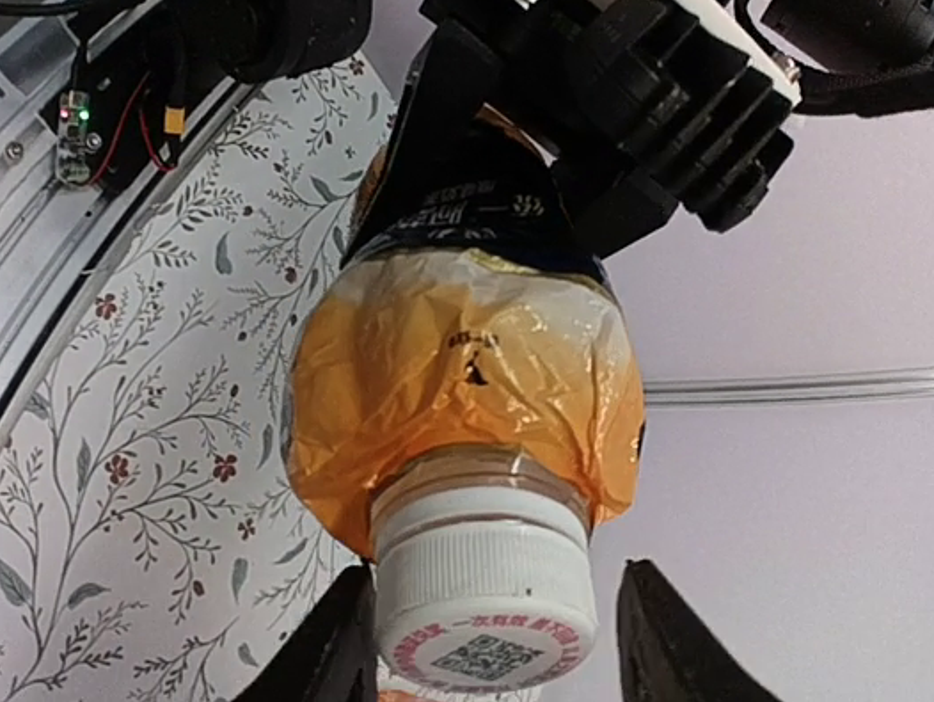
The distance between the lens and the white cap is 0.063 m.
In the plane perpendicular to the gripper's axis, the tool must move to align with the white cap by 0.002 m left and 0.029 m up.
